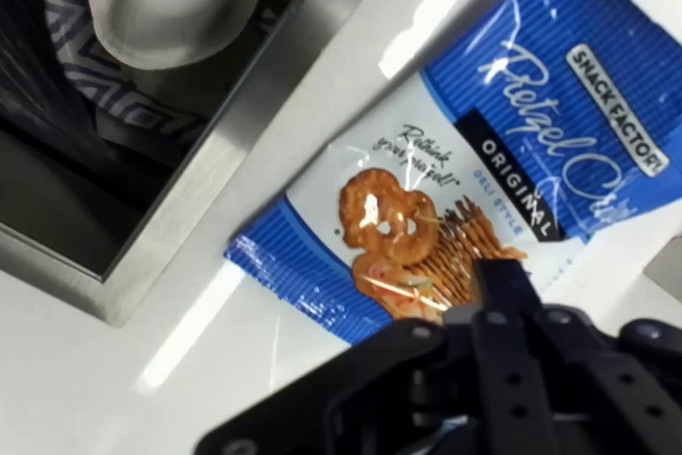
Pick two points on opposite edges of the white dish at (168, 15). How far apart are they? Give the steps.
Real size: about 9.3 cm
Edges: (93, 20), (248, 20)
Size in the image = 248 - 93 = 155 px
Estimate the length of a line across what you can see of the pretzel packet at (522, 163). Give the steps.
Real size: about 17.3 cm
Edges: (328, 329), (671, 37)
Size in the image = sqrt((671 - 328)^2 + (329 - 37)^2) = 450 px
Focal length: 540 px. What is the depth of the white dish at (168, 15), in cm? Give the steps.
Distance = focal length * real size / size in the image = 540 * 9.3 / 155 = 32.4 cm
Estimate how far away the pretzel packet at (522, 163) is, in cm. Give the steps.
Distance = focal length * real size / size in the image = 540 * 17.3 / 450 = 20.8 cm
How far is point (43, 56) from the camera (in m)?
0.366
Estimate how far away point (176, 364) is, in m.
0.252
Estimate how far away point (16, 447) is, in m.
0.255
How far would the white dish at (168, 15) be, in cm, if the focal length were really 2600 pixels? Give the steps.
Distance = focal length * real size / size in the image = 2600 * 9.3 / 155 = 156.0 cm
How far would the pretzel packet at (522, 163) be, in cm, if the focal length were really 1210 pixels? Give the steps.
Distance = focal length * real size / size in the image = 1210 * 17.3 / 450 = 46.5 cm
